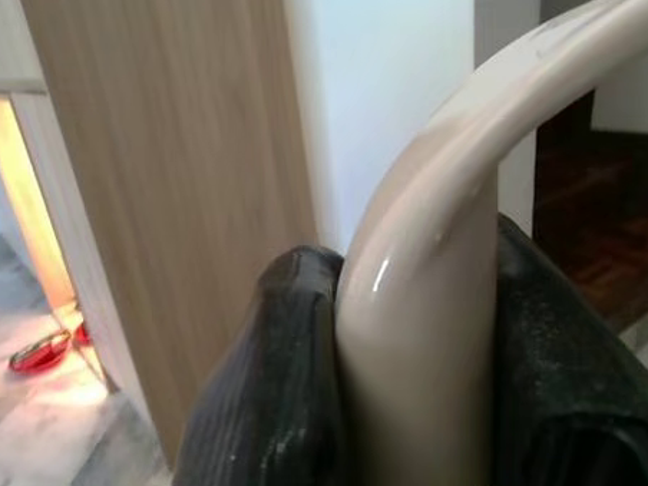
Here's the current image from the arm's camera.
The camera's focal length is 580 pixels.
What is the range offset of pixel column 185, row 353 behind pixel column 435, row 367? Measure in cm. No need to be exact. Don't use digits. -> One hundred five centimetres
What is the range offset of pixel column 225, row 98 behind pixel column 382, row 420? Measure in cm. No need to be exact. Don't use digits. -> Ninety-five centimetres
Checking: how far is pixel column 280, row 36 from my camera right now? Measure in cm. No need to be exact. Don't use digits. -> One hundred four centimetres
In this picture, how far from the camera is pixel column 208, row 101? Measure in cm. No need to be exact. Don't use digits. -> One hundred centimetres
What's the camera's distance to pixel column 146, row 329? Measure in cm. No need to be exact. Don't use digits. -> One hundred five centimetres
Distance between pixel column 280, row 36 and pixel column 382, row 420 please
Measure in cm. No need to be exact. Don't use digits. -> One hundred five centimetres
